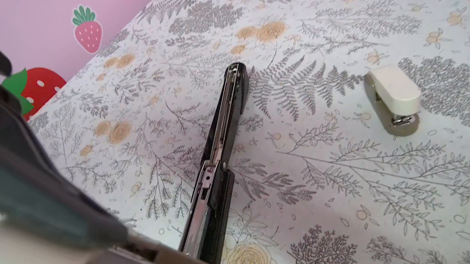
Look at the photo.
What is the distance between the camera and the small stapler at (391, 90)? 0.237 meters
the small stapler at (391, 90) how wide 0.045 meters
